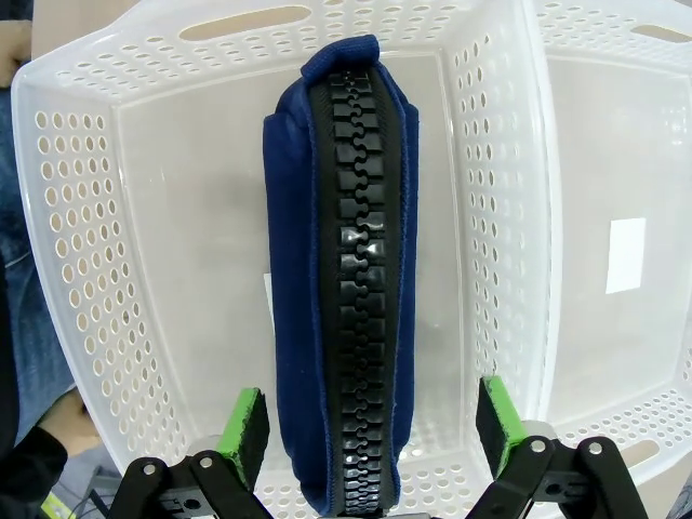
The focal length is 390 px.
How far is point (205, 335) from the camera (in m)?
0.220
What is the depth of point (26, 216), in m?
0.124
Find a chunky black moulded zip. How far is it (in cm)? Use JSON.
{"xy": [354, 110], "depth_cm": 11.4}
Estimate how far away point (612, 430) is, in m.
0.231
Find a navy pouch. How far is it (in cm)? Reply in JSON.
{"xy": [342, 130], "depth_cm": 11.3}
